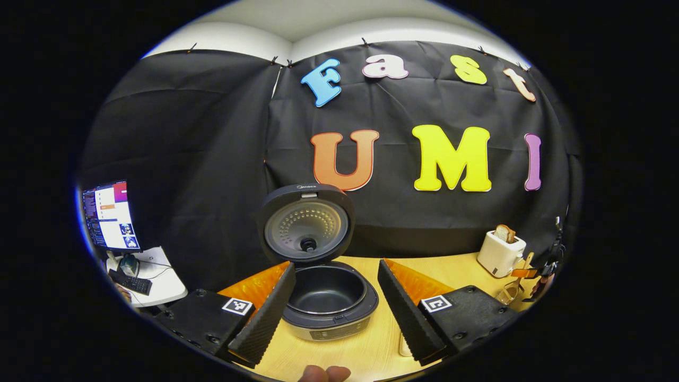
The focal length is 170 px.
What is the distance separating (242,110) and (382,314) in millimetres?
1145

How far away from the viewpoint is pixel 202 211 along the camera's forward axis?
61.2cm

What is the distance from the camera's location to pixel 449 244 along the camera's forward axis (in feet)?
1.857

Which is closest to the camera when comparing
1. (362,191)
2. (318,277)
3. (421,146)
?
(318,277)

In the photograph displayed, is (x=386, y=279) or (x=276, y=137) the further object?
(x=276, y=137)

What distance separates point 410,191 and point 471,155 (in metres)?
0.299

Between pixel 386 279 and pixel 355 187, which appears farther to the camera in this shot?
pixel 355 187

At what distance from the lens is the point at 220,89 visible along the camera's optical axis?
530 mm

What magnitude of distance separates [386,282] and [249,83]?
111.5 centimetres

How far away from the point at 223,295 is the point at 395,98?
799 millimetres

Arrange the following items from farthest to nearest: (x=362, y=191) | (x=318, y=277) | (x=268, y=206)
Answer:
(x=362, y=191) > (x=318, y=277) > (x=268, y=206)

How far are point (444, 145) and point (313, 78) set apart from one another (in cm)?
77.9

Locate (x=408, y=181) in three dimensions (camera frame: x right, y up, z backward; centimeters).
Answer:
(26.7, 5.3, -60.0)

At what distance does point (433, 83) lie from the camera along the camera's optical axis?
0.479m

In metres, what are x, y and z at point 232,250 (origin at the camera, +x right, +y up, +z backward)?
(-0.555, -0.341, -0.707)

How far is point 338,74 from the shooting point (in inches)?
26.14

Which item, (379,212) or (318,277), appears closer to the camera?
(318,277)

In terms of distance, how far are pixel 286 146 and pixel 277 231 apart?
0.596 metres

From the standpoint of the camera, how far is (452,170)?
512mm

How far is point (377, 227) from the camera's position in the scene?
2.107ft

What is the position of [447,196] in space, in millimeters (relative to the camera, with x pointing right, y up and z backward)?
(411, -13, -536)

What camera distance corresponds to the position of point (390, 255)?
26.03 inches

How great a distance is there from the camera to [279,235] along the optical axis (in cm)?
34.3
